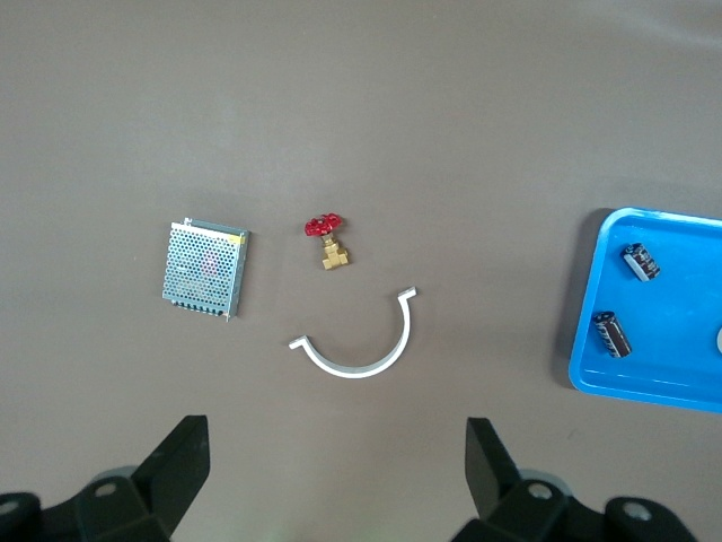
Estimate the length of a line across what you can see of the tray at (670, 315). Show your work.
Actual span ≈ 26.2 cm
Opposite edges: (643, 400), (671, 214)
Span in pixels = √((671 - 643)² + (400 - 214)²) = 188 px
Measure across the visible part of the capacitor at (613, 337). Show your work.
Actual span ≈ 6.6 cm
Opposite edges: (601, 312), (623, 356)
Span in pixels = √((623 - 601)² + (356 - 312)²) = 49 px
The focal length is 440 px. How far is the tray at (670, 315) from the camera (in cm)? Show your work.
Depth = focal length · actual span / span in pixels = 440 · 26.2 / 188 = 61.3 cm
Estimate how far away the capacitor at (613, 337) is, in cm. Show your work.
Depth = focal length · actual span / span in pixels = 440 · 6.6 / 49 = 59.3 cm
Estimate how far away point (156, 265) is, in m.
0.650
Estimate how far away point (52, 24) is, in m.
0.605
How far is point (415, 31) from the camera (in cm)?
58.3
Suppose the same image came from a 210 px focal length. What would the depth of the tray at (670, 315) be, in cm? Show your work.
Depth = focal length · actual span / span in pixels = 210 · 26.2 / 188 = 29.3 cm
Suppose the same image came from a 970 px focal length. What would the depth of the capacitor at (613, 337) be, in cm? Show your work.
Depth = focal length · actual span / span in pixels = 970 · 6.6 / 49 = 130.7 cm
